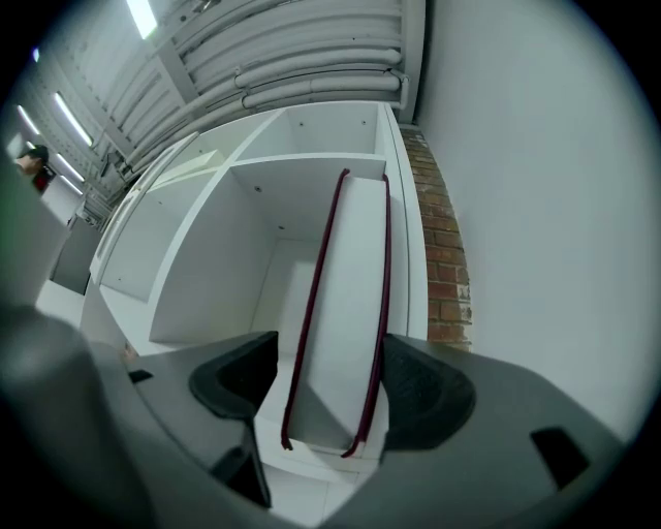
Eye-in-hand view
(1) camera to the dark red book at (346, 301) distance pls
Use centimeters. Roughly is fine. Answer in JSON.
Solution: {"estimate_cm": 10}
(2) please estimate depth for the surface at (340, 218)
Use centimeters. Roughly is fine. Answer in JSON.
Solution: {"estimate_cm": 12}
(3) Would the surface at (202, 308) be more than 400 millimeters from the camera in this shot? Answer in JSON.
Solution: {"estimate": false}
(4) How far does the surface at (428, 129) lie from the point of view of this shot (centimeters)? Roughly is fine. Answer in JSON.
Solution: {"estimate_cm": 67}
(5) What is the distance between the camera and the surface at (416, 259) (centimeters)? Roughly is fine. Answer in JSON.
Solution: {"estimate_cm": 12}
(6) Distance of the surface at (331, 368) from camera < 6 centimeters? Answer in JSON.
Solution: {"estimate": false}
